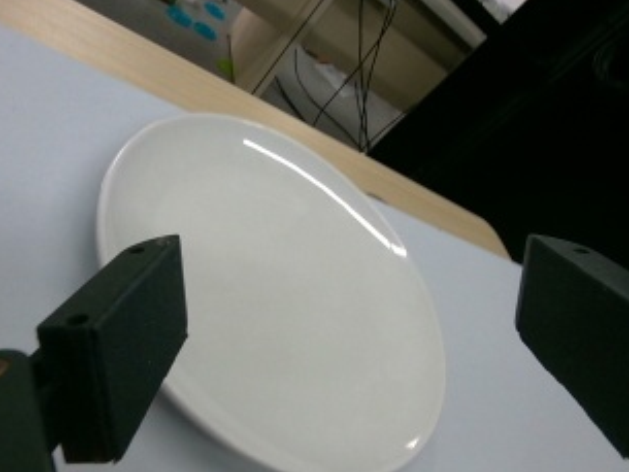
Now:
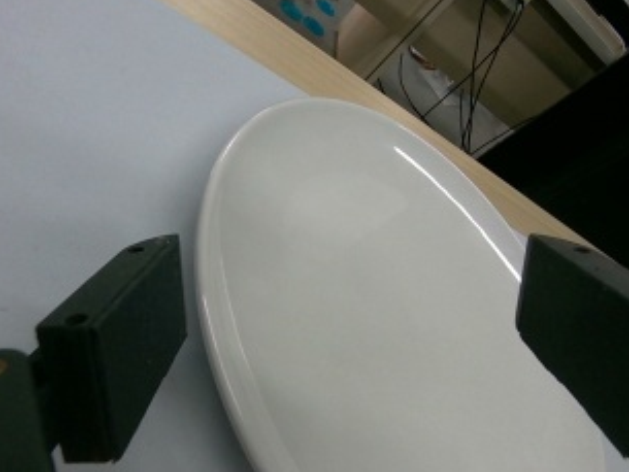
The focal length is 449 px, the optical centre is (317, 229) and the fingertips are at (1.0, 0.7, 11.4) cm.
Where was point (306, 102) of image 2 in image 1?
[183, 119]
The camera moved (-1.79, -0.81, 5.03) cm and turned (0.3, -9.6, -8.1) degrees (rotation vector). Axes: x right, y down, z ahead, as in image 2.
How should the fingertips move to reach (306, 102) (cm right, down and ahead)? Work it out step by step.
In image 1: (183, 119)
Lens distortion: small
Corrected for the turn = (183, 119) rotated by (-0.3, 9.6, 8.1) degrees = (277, 113)
Disparity in x = 277 − 306 = -29 px
Pixels from centre = 277 − 317 = -40 px
Depth = (focal length × move right − pixels from centre × move ahead) / disparity = (449 × (-1.79) − (-40) × 5.03) / (-29) = (-803.71 − (-201.2)) / (-29) = -602.51 / (-29) = 20.8 cm
Right of the camera = (x − centre x) × depth / focal length = (306 − 317) × 20.8 / 449 = -0.5 cm
Down from the camera = (y − centre y) × depth / focal length = (102 − 229) × 20.8 / 449 = -5.9 cm
From the fingertips = (right, down, depth) − fingertips = (-0.5, -5.9, 20.8) − (1.0, 0.7, 11.4) = (-1.5, -6.6, 9.4) cm
Between the fingers? no
